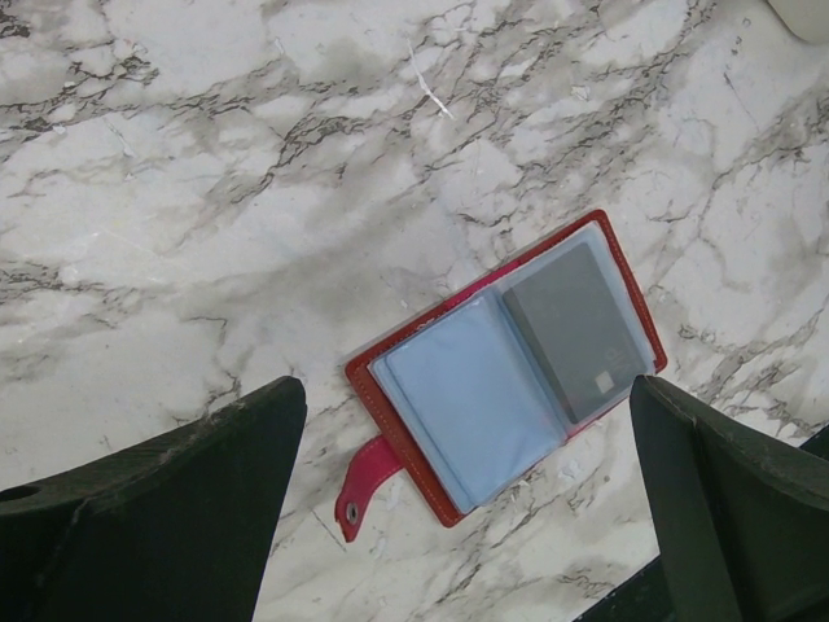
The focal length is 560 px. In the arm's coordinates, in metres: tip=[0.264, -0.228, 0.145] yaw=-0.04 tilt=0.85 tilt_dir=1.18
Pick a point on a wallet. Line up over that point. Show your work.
Wallet: at (513, 363)
Spot straight below the gripper: (380, 335)
Offset right in the image ≈ 0.066 m
Offset up in the image ≈ -0.016 m
Image right, in the arm's axes = (cos(yaw), sin(yaw)) = (cos(-0.04), sin(-0.04)) = (0.999, -0.040)
Image up, in the arm's axes = (-sin(yaw), cos(yaw)) = (0.040, 0.999)
Move = offset right × image right + offset up × image up = 0.066 × (0.999, -0.040) + (-0.016) × (0.040, 0.999) = (0.065, -0.019) m
Goal = tip + move = (0.264, -0.228) + (0.065, -0.019) = (0.329, -0.247) m
Distance to move = √(0.065² + (-0.019)²) = 0.068 m
Lined up already (within 0.02 m)? 0.068 ≥ 0.02, so no
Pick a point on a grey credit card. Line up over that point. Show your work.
Grey credit card: at (562, 307)
Spot straight below the gripper: (380, 335)
Offset right in the image ≈ 0.093 m
Offset up in the image ≈ 0.012 m
Image right, in the arm's axes = (cos(yaw), sin(yaw)) = (cos(-0.04), sin(-0.04)) = (0.999, -0.040)
Image up, in the arm's axes = (-sin(yaw), cos(yaw)) = (0.040, 0.999)
Move = offset right × image right + offset up × image up = 0.093 × (0.999, -0.040) + 0.012 × (0.040, 0.999) = (0.093, 0.008) m
Goal = tip + move = (0.264, -0.228) + (0.093, 0.008) = (0.357, -0.220) m
Distance to move = √(0.093² + 0.008²) = 0.093 m
Lined up already (within 0.02 m)? 0.093 ≥ 0.02, so no
